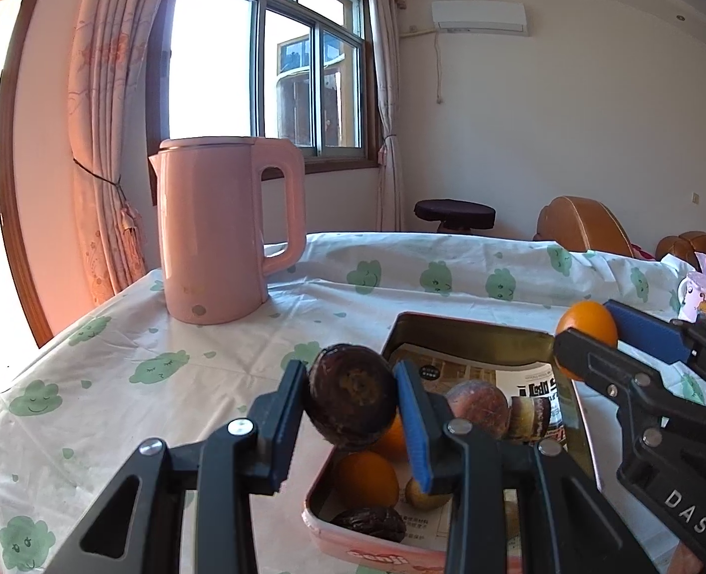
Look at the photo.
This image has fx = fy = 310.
Question: Could you estimate how far the dark wrinkled passion fruit at (351,394) is from the camera? [inches] Number only.
Answer: 4.1

Question: Which is farther out, the pink tin tray at (358,553) or the surface at (426,108)?
Answer: surface at (426,108)

Question: Is the pink kettle at (219,229) less than 20 inches out from the lens?
Answer: Yes

Question: I'm trying to figure out if the orange at (586,322) or the cloud-print cloth at (123,349) is closer to the camera. Which?
Answer: orange

